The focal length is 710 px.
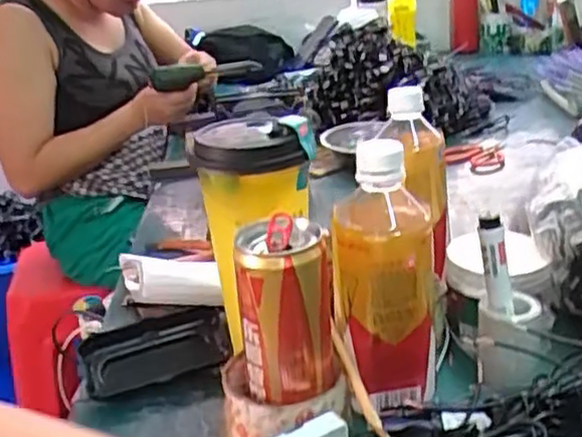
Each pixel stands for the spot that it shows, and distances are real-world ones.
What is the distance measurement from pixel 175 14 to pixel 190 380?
59.02 inches

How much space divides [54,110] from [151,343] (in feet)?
2.704

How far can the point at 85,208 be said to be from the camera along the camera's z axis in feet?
4.359

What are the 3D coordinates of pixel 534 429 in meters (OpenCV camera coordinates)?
(0.138, 0.120, 0.398)

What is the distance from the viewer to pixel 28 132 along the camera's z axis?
4.336 ft

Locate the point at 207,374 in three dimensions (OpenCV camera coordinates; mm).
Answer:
(-64, 120, 550)

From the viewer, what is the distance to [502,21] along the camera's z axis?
6.115 ft

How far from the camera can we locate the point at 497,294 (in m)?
0.496

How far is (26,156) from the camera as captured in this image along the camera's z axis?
1345 mm

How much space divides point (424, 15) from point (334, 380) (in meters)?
1.483

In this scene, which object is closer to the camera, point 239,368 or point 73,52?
point 239,368

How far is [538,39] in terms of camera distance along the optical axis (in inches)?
71.16

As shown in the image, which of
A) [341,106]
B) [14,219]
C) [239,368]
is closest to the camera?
[239,368]

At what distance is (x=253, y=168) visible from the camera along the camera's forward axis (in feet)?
1.547

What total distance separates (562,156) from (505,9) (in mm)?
1333

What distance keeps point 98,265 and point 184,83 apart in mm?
367

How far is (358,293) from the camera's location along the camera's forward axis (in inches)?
18.29

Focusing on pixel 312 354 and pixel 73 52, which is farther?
pixel 73 52

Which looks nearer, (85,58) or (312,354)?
(312,354)

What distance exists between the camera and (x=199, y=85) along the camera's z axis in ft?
4.294

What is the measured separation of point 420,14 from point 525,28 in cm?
28.6

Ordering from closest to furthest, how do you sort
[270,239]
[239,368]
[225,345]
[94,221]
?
[270,239]
[239,368]
[225,345]
[94,221]

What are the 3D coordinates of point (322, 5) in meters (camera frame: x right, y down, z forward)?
(0.074, -0.505, 1.683)
